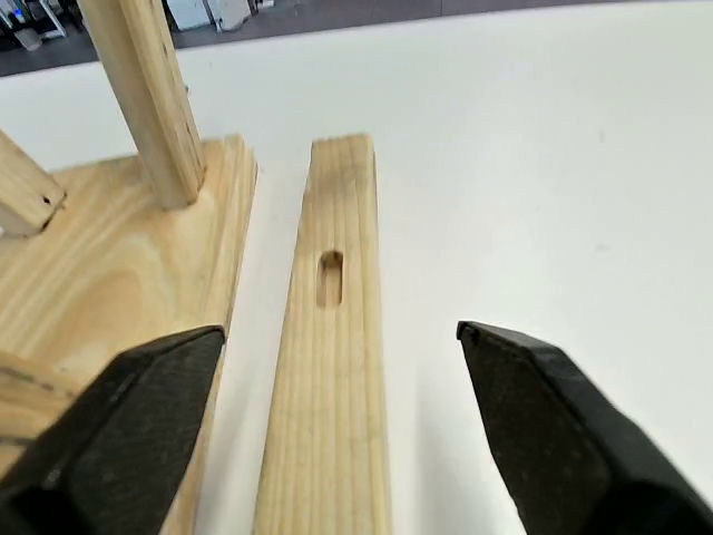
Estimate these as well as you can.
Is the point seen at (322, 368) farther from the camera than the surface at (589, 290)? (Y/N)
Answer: N
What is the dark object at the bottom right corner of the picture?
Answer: A black gripper finger
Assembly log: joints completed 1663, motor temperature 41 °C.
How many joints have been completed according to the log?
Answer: 1663 joints
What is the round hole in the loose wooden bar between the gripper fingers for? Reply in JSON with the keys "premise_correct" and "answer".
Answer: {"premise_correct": false, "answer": "The hole in the bar is not round; it is an elongated slot. Its purpose can't be told from the photo alone."}
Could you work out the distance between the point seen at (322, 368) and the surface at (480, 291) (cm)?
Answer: 7.9 cm or so.
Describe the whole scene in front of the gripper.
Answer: A pale wooden bar lies on a white tabletop between two black gripper fingers. To the left is a partly visible wooden assembly with a flat board and pieces of wood standing up from it. Part of a dark floor shows beyond the table at the top left.
